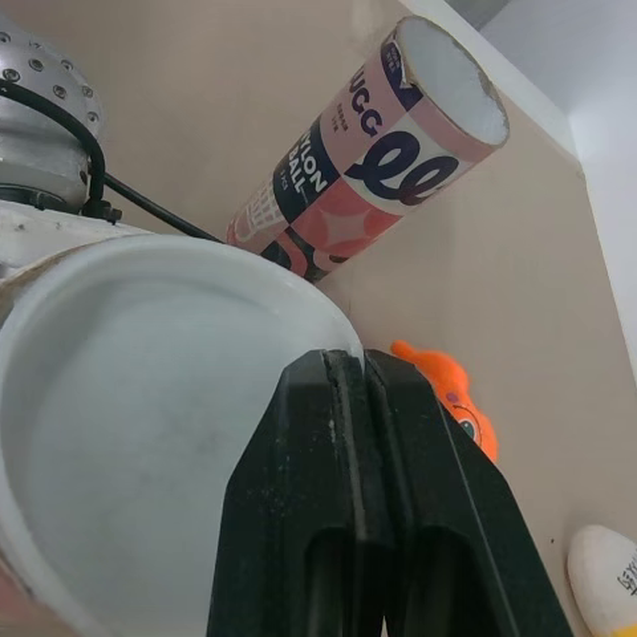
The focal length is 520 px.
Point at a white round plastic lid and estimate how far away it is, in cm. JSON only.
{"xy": [128, 384], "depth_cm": 9.2}
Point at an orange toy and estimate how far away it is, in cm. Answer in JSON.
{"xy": [446, 374], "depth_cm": 33.0}
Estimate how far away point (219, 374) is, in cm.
10.1
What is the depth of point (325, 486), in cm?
5.9
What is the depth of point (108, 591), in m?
0.077
